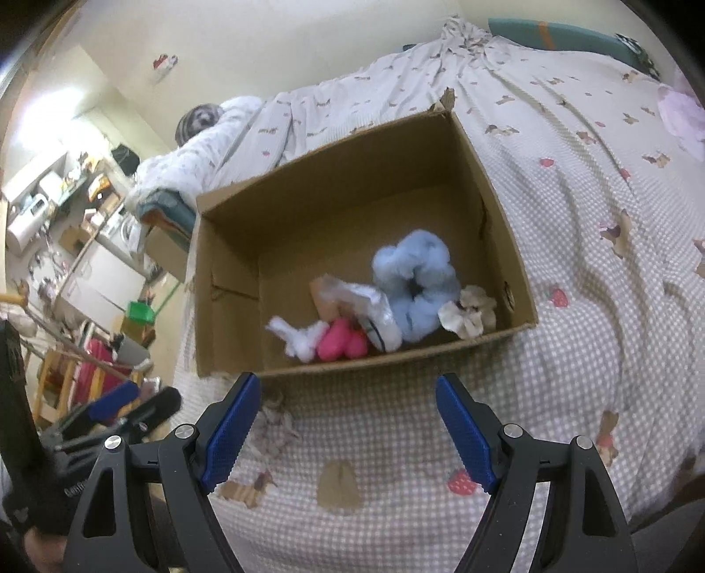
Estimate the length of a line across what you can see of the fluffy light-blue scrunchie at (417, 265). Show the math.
Actual size: about 7.5 cm
Edge pixels: (399, 242), (439, 321)
Size in the image = sqrt((439 - 399)^2 + (321 - 242)^2) = 89 px
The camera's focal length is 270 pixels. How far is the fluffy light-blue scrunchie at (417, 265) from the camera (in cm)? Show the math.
Depth = focal length * actual size / size in the image = 270 * 7.5 / 89 = 22.8 cm
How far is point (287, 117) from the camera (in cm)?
79.6
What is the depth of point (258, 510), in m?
0.20
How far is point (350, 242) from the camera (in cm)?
30.2
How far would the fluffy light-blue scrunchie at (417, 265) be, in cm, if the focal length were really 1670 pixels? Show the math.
Depth = focal length * actual size / size in the image = 1670 * 7.5 / 89 = 140.7 cm
